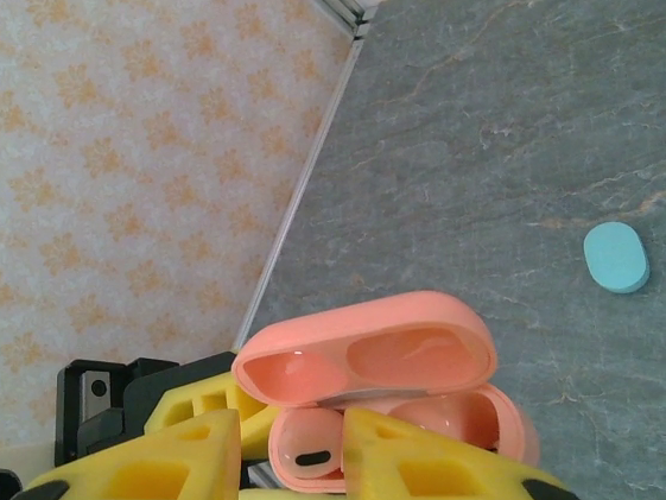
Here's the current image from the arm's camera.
> If the light blue oval case at (614,252) were dragged vertically to the bottom of the photo, would the bottom-right quarter contain it?
(A) no
(B) yes
B
> Which way should the gripper drift, left or right, to bump into the light blue oval case at (614,252)?
(A) right
(B) left
A
